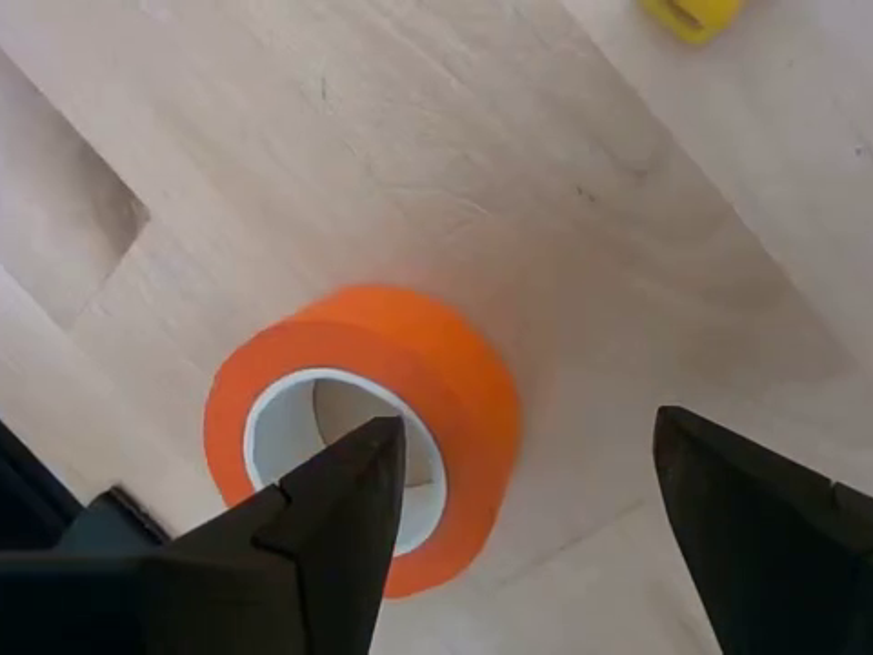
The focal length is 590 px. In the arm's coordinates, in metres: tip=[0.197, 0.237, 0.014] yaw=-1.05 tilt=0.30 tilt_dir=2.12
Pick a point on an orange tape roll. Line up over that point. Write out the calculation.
Orange tape roll: at (479, 404)
Spot straight below the gripper: (545, 390)
Gap right in the picture ≈ -0.009 m
Gap up in the picture ≈ 0.005 m (as if seen from straight overhead; perspective puts the point's pixel below the landing spot)
Picture right, in the arm's axes = (cos(yaw), sin(yaw)) = (cos(-1.05), sin(-1.05)) = (0.498, -0.867)
Picture up, in the arm's axes = (-sin(yaw), cos(yaw)) = (0.867, 0.498)
Move = gap right * picture right + gap up * picture up = -0.009 * (0.498, -0.867) + 0.005 * (0.867, 0.498) = (0.000, 0.010) m
New position = tip + move = (0.197, 0.237) + (0.000, 0.010) = (0.197, 0.247) m
Distance to move = sqrt(0.000^2 + 0.010^2) = 0.010 m
Lined up before moving (within 0.02 m)? 0.010 < 0.02, so yes
